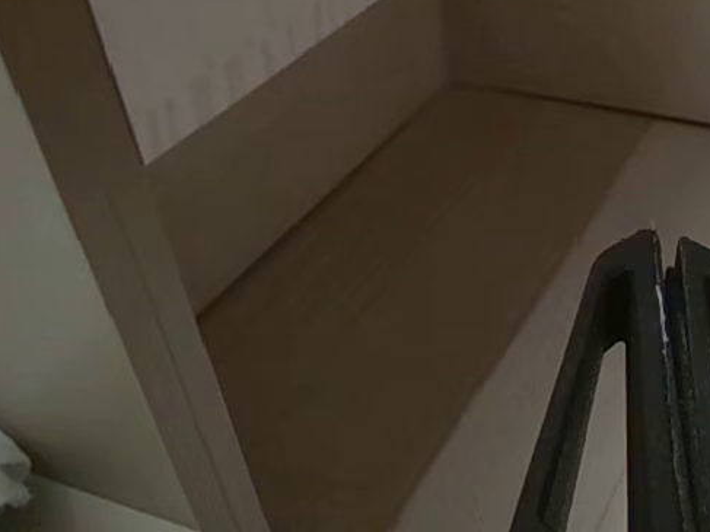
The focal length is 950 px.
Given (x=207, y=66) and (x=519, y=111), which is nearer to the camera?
(x=207, y=66)

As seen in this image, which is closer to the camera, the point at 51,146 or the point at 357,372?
the point at 51,146

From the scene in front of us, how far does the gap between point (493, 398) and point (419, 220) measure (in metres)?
0.343

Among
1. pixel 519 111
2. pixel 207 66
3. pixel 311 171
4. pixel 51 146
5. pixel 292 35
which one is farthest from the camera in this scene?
pixel 519 111

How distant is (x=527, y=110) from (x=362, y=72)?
0.906 feet

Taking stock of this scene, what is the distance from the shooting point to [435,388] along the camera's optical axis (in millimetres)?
1047

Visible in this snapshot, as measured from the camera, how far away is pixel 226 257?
1218 millimetres

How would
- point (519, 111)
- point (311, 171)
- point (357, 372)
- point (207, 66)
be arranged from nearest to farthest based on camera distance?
point (207, 66) → point (357, 372) → point (311, 171) → point (519, 111)

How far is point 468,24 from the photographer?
149.6 cm

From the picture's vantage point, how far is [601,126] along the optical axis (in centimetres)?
141.4

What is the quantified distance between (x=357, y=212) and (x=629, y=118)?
1.477 feet

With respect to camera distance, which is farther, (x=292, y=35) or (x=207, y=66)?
(x=292, y=35)

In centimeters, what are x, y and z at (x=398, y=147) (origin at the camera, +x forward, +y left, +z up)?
(143.7, -6.8, 17.5)

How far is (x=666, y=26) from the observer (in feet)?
4.334

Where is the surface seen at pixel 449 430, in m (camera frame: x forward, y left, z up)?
(0.994, -0.099, -0.172)

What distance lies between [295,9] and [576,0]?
105.8 cm

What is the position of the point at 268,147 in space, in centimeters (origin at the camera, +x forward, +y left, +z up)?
(123.1, 9.9, 14.5)

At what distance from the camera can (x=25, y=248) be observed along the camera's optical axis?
361 millimetres

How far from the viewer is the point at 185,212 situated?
3.737 ft

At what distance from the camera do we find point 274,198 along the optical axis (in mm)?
1268

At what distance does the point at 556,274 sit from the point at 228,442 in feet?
2.605

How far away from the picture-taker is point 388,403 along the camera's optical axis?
41.08 inches

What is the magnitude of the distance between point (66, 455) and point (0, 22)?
0.692 ft
